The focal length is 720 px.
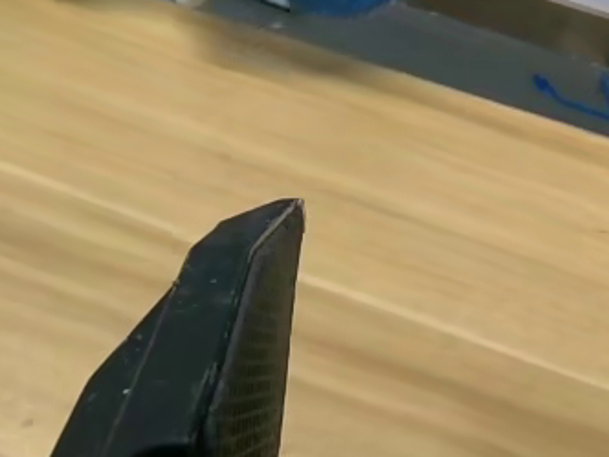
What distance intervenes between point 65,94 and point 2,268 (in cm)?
7.4

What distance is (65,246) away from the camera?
0.235 meters

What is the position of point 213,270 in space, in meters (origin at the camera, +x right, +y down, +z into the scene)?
(-0.009, 0.004, 0.079)

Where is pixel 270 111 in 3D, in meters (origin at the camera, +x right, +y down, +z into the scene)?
(-0.012, -0.044, 0.267)

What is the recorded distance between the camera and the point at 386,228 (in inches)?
9.41

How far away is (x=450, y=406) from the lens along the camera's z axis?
0.680ft

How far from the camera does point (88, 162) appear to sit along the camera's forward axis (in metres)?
0.254

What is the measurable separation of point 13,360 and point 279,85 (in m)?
0.128

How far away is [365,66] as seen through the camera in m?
0.277

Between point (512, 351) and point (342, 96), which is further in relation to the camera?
point (342, 96)

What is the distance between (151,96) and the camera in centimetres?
27.1

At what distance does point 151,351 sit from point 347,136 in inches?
7.74

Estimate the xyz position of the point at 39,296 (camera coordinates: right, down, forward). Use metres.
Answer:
(-0.076, 0.019, 0.225)

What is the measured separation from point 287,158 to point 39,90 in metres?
0.096

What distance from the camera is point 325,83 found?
27.4cm

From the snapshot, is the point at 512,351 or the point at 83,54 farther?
the point at 83,54

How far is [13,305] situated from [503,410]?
144 mm

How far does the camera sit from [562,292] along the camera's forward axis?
0.726 ft

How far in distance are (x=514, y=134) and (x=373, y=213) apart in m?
0.063

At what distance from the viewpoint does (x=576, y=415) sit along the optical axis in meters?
0.205
